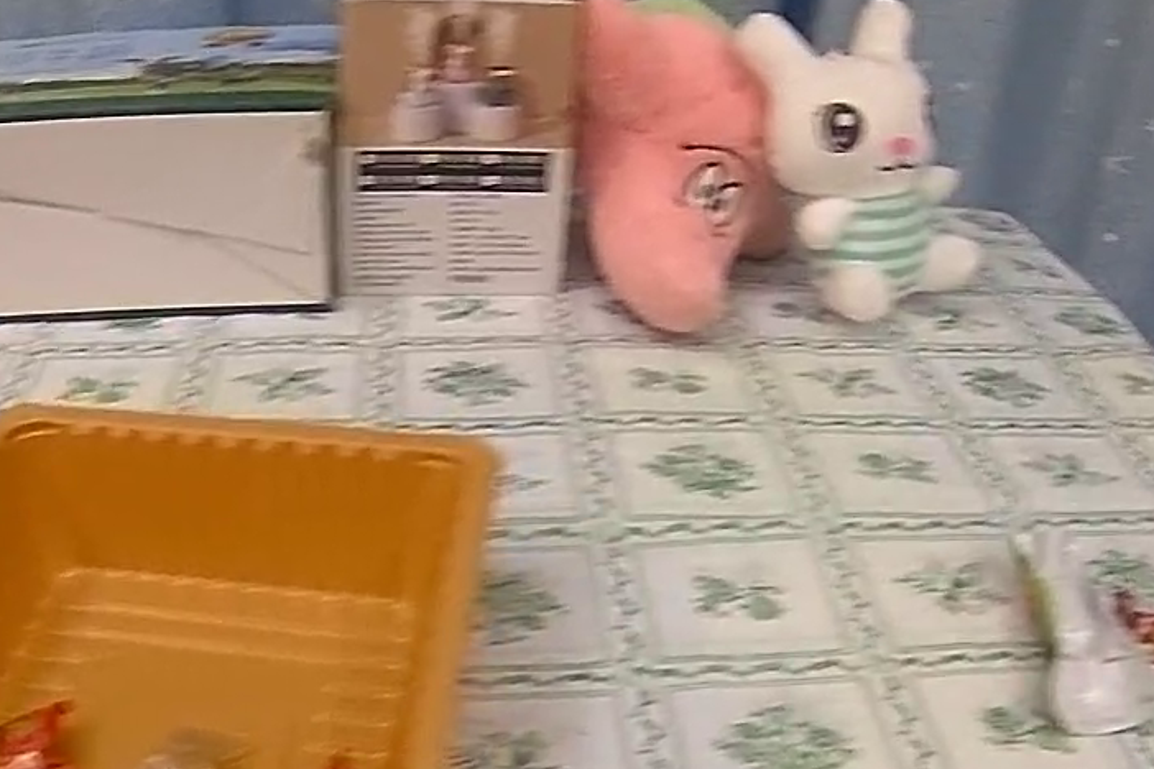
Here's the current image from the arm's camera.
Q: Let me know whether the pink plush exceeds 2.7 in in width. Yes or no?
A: yes
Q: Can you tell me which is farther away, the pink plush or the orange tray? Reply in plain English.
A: Comparing the pink plush with the orange tray, the object at greater depth is the pink plush.
